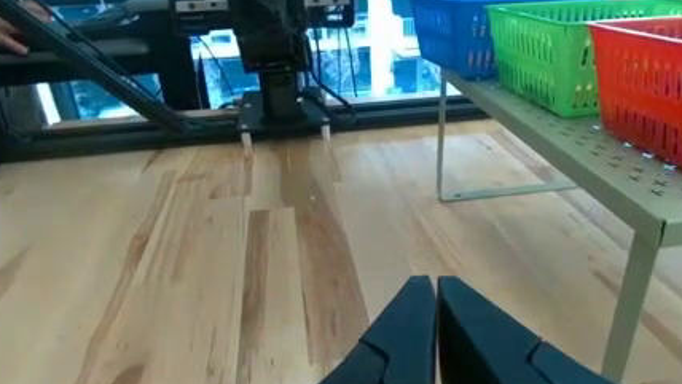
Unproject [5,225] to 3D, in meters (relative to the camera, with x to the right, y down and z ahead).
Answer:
(-0.324, 0.033, 0.532)

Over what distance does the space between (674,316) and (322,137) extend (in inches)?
19.33

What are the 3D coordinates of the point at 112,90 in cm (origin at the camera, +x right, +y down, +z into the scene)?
(-28.6, -12.8, 68.5)

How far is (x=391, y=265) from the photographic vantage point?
41.7 cm

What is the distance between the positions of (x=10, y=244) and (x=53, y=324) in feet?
0.517

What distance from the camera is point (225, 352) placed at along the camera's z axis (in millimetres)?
338

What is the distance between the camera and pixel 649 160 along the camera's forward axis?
239 millimetres

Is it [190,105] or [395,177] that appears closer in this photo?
[395,177]

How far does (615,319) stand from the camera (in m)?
0.221

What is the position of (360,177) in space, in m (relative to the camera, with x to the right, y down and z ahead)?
(0.024, -0.016, 0.583)

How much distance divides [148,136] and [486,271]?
51.0cm

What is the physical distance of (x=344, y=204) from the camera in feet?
1.724

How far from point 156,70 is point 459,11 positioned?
95.7 centimetres

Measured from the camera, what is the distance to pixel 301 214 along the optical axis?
510mm

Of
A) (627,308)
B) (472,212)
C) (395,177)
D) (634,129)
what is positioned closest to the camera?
(627,308)

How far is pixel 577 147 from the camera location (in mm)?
261

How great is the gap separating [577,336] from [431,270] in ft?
0.403

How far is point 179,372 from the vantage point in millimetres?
326

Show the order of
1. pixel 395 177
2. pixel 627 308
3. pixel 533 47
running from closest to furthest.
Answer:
1. pixel 627 308
2. pixel 533 47
3. pixel 395 177

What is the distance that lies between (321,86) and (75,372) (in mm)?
494

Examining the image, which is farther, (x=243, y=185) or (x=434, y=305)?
(x=243, y=185)

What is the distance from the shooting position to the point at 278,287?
39.9 centimetres

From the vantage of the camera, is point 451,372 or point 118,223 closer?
point 451,372
